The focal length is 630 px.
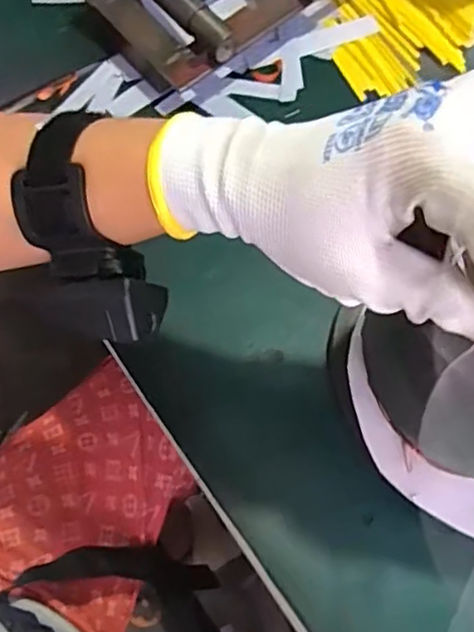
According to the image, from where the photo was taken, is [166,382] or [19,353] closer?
[166,382]

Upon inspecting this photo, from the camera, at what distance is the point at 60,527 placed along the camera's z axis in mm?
551

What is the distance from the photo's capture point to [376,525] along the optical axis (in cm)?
36.3

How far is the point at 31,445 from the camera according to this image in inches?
23.84

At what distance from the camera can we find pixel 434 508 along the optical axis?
355mm

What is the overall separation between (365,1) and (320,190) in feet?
1.298

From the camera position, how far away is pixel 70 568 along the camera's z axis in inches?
19.03

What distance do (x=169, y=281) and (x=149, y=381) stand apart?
0.222 feet

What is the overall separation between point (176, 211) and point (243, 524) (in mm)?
205

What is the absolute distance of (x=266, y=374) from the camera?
411mm

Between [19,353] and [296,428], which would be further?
[19,353]

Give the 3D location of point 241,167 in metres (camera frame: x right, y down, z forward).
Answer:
(0.002, -0.056, 0.247)

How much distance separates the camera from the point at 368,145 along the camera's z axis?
0.213 metres

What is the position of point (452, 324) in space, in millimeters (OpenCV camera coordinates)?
(80, 4, 236)

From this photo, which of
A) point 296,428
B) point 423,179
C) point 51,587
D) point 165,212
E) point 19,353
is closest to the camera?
point 423,179

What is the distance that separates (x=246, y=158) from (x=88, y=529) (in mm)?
428

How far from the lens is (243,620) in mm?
1006

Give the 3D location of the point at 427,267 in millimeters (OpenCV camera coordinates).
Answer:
(68, -17, 228)

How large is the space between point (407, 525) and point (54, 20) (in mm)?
495

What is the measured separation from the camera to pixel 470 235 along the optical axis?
0.199 m

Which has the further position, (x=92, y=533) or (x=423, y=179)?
(x=92, y=533)

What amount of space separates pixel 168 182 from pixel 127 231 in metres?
0.040

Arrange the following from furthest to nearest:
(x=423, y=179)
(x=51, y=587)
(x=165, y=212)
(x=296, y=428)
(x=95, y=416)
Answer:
(x=95, y=416)
(x=51, y=587)
(x=296, y=428)
(x=165, y=212)
(x=423, y=179)
